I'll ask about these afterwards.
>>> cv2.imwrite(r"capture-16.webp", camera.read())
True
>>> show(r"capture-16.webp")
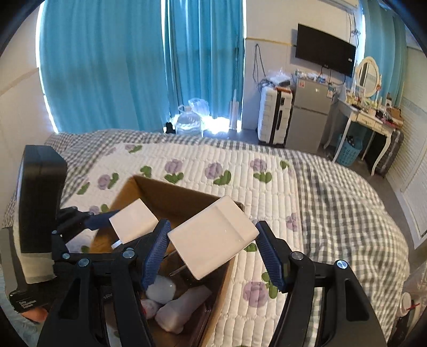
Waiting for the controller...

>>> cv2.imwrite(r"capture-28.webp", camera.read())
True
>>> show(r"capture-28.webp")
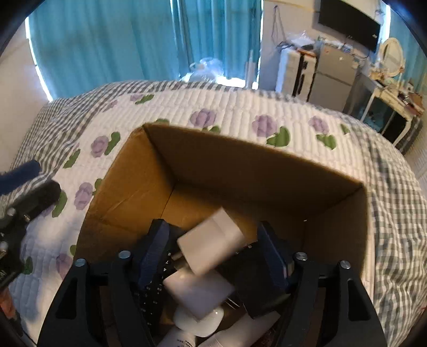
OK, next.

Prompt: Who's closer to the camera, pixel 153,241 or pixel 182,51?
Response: Pixel 153,241.

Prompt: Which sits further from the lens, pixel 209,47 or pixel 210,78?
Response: Pixel 210,78.

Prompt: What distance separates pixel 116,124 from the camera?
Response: 28.2 centimeters.

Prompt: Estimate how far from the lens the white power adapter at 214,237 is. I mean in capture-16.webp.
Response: 10.2 centimeters.

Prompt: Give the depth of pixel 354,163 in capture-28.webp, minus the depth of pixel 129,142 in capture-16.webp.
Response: -31.1 centimeters.

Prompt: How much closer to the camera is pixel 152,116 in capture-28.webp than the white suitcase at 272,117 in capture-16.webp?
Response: 126.6 centimeters.

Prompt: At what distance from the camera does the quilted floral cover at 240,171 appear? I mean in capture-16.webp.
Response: 40.9 centimeters.

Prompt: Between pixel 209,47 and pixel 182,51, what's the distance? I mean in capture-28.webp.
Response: 30.3 centimeters.

